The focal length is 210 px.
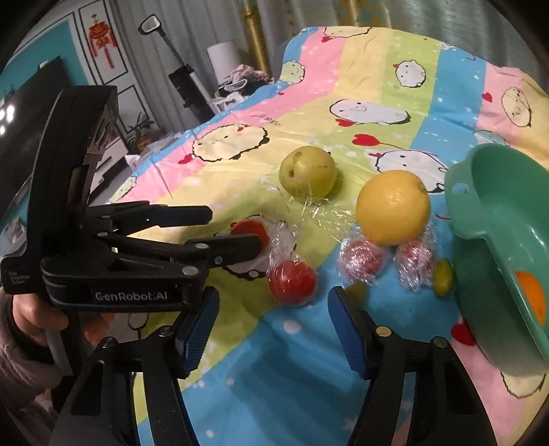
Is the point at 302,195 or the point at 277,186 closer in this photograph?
the point at 302,195

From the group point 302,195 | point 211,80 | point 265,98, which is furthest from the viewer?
point 211,80

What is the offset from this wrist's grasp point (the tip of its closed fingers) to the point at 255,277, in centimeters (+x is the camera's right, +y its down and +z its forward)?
(-1.5, -0.3, 3.6)

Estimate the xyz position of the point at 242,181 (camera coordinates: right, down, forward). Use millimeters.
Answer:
(-37, -66, 256)

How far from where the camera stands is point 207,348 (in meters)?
0.130

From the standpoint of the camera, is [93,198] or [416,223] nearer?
[416,223]

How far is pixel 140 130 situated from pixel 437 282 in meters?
2.597

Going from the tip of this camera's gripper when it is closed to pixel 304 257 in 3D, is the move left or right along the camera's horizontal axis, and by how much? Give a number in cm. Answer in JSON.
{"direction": "right", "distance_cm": 2.4}

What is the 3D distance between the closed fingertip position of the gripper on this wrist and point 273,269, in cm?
1.6

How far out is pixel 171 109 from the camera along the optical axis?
61.87 inches

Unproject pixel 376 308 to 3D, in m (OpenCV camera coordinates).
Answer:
(0.071, 0.050, 0.125)

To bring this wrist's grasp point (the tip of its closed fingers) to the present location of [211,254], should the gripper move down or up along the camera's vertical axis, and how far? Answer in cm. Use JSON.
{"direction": "up", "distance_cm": 2.5}

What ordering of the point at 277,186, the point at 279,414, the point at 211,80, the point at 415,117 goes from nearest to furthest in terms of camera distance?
the point at 279,414 < the point at 277,186 < the point at 415,117 < the point at 211,80

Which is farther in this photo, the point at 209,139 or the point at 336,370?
the point at 209,139

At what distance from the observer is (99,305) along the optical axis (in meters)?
0.064

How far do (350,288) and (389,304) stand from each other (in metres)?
0.033

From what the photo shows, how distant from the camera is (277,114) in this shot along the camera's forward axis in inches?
15.17

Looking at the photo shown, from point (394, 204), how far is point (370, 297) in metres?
0.066

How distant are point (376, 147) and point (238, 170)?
19.5cm

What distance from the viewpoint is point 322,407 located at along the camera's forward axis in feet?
0.295

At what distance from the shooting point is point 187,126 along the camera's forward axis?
1.627m

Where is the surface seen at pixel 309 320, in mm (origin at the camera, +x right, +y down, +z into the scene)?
(24, 57, 131)

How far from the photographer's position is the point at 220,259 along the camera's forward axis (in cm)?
12.2

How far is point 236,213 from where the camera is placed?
8.70 inches

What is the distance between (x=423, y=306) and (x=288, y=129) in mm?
323

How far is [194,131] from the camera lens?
16.19 inches

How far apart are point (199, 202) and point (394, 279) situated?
0.227 m
